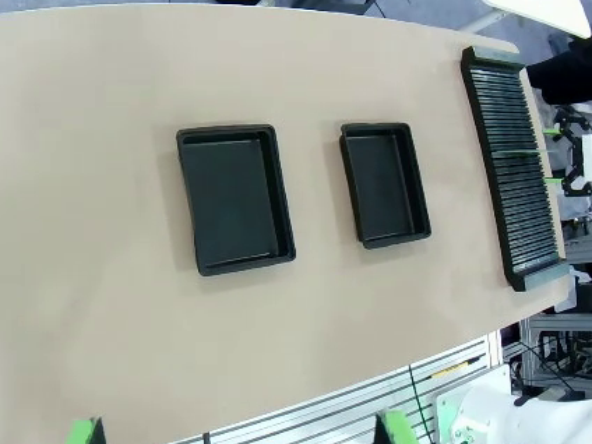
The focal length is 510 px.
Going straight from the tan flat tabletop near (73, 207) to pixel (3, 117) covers 14.7cm.
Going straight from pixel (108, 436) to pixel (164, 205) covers 30.2cm.
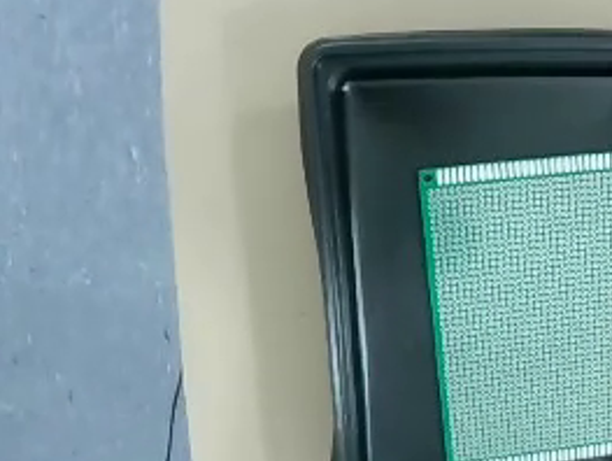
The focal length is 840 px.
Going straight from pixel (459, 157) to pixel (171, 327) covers 97.4cm.
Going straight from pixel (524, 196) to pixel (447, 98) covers 4.4cm.
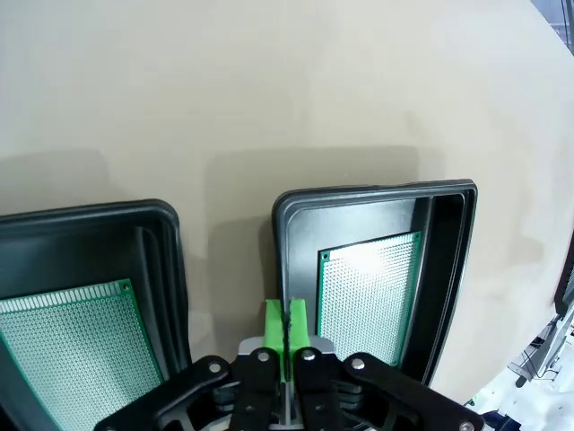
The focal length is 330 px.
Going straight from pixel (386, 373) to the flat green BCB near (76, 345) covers 14.1cm.
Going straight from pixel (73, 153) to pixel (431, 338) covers 23.6cm.
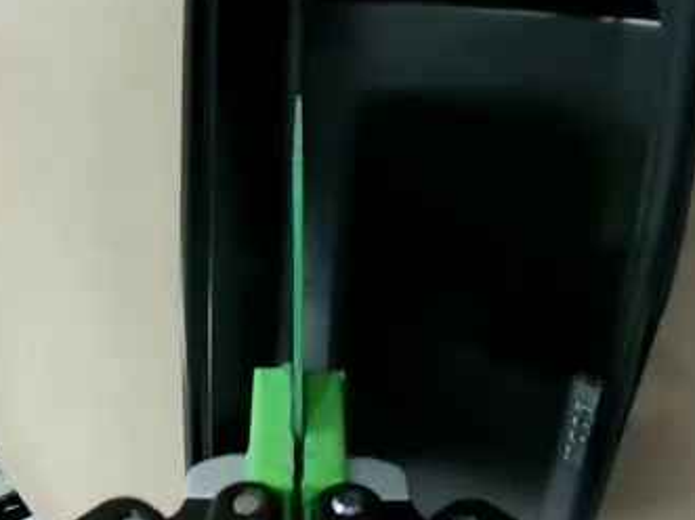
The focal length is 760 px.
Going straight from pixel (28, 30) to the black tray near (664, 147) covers 35.5cm.
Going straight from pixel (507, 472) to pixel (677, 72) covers 11.1cm.
